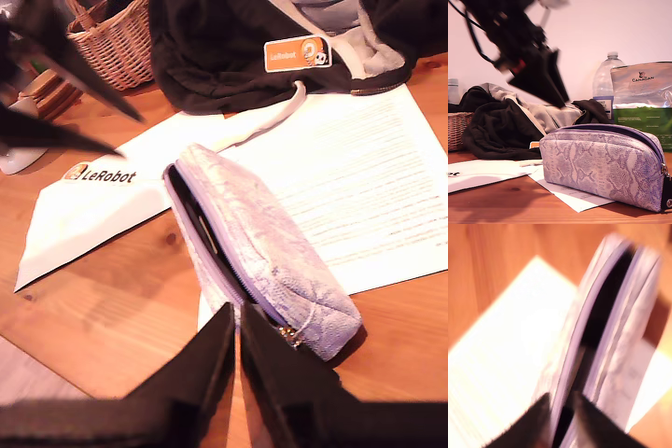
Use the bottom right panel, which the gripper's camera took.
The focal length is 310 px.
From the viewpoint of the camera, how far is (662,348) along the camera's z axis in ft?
0.839

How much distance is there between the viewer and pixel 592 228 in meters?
0.303

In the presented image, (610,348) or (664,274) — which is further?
(664,274)

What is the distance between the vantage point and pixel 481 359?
31.8cm

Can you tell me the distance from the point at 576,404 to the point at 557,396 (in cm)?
6.4

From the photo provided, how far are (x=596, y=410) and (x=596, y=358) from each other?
7.6 centimetres

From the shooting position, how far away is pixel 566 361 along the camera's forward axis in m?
0.182

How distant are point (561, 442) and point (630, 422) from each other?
0.088m

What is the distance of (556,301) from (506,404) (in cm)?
11.1

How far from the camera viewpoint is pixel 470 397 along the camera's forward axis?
313mm

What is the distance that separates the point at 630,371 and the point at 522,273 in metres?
0.150

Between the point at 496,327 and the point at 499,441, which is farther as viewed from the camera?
the point at 496,327

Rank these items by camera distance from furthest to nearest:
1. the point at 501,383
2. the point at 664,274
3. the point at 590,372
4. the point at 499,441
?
1. the point at 501,383
2. the point at 664,274
3. the point at 590,372
4. the point at 499,441

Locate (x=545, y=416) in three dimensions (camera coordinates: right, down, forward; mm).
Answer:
(-5, 28, 108)

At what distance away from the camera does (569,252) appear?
1.006 ft

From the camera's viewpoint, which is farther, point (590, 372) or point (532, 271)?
point (532, 271)

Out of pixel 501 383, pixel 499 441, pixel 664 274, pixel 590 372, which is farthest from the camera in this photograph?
pixel 501 383

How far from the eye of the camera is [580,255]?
0.989ft

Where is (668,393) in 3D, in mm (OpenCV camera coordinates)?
(86, 45, 247)

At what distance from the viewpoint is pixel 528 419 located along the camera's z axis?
10.5 cm

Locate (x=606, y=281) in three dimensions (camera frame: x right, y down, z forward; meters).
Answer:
(0.029, -0.034, 0.191)

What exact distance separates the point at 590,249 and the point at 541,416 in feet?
0.743

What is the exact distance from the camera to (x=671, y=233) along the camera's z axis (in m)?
0.274
